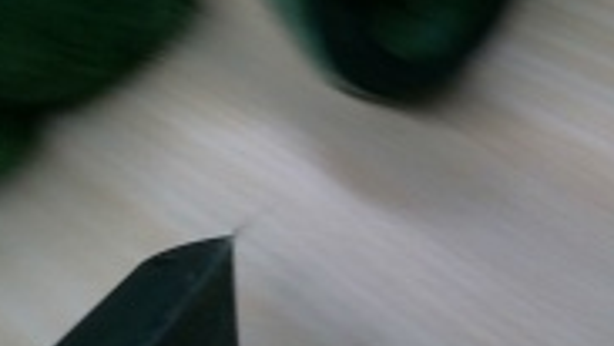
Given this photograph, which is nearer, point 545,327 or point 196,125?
point 545,327

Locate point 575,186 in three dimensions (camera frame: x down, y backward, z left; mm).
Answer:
(2, -126, -48)

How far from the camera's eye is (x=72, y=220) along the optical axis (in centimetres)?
13.8

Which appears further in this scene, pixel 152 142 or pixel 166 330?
pixel 152 142

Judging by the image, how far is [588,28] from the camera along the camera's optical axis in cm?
14.6

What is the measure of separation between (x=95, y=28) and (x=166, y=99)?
1.8 cm

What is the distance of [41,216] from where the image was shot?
139 mm

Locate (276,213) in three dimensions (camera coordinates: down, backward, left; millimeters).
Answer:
(7, -132, 5)

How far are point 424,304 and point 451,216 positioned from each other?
0.017 meters

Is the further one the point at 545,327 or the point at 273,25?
the point at 273,25

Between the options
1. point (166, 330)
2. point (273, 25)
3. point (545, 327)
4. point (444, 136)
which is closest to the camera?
point (166, 330)

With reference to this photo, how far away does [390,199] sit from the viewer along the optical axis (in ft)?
0.427

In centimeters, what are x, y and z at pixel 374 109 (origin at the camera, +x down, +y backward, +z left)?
(-1.2, -14.2, -1.3)

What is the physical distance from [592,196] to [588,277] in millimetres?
16

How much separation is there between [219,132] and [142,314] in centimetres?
7.2

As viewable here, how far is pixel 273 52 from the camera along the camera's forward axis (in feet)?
0.503

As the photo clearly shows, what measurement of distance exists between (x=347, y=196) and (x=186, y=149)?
0.107ft

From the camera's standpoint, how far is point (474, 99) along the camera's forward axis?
140 millimetres

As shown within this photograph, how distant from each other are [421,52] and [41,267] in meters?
0.076

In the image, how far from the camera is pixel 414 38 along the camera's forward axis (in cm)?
13.1

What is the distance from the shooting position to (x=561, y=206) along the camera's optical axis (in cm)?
12.4

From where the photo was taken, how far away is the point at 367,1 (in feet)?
0.422

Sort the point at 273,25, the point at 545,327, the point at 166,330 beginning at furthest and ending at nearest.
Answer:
1. the point at 273,25
2. the point at 545,327
3. the point at 166,330
